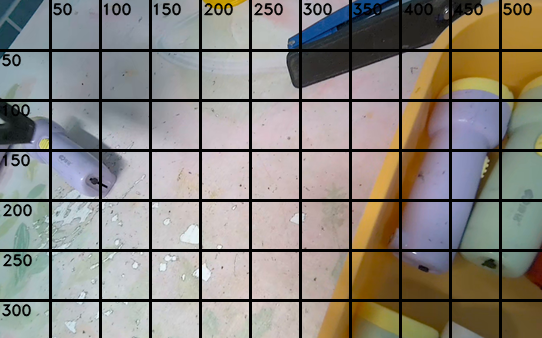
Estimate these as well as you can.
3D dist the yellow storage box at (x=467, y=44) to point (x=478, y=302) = 15.6cm
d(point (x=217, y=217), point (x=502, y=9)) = 24.2cm
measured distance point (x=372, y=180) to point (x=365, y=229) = 9.6cm
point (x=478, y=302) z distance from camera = 18.8cm
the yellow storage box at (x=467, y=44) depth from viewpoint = 19.9cm
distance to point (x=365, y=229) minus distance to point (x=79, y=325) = -9.8cm
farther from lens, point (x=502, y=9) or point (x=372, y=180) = point (x=372, y=180)
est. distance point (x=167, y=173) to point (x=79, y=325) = 16.0cm
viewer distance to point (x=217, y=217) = 26.6cm
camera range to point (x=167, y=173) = 30.0cm
